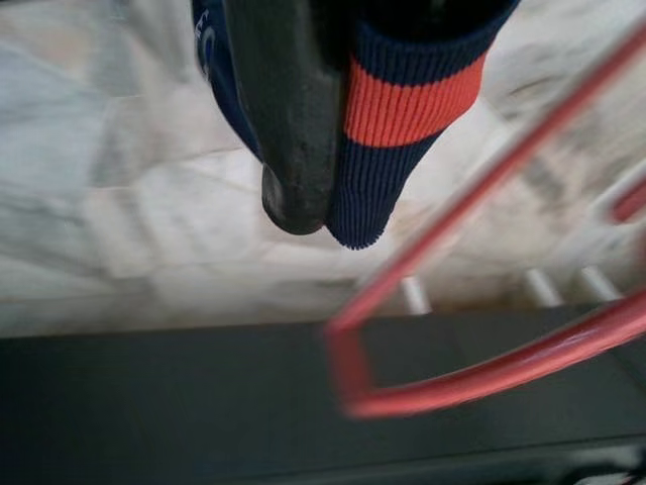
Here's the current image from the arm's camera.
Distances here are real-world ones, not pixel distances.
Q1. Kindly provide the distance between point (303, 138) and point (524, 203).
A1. 43.1 in.

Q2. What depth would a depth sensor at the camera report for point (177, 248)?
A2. 38.9 in.

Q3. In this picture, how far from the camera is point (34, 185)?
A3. 33.2 in.

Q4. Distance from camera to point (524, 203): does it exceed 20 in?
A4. Yes.

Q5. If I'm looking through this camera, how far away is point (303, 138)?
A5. 2.6 in.

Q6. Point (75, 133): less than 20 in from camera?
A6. No.

